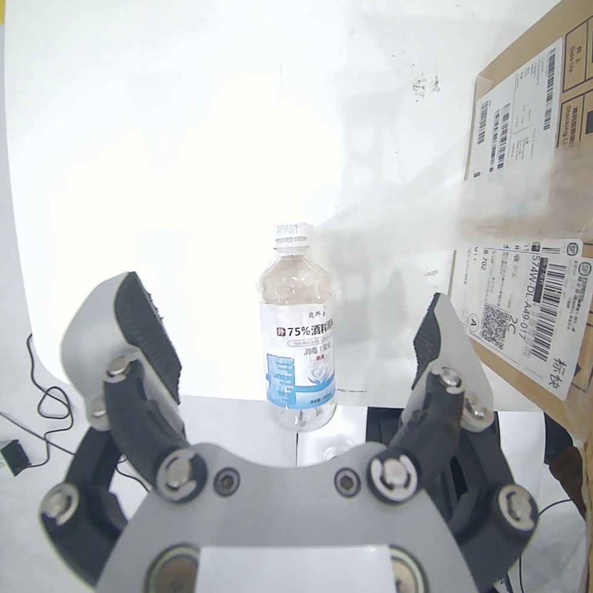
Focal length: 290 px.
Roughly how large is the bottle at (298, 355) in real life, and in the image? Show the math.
Real span ≈ 17.1 cm
Edges: (292, 224), (302, 431)
Span in the image = √((302 − 292)² + (431 − 224)²) = 207 px
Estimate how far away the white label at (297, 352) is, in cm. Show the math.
Real span ≈ 8.4 cm
Edges: (295, 305), (300, 409)
Span in the image = √((300 − 295)² + (409 − 305)²) = 104 px
Depth = focal length × real span / span in the image = 290 × 8.4 / 104 = 23.4 cm
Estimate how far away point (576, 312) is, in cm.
13.8
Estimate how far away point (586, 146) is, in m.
0.127
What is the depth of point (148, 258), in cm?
28.6
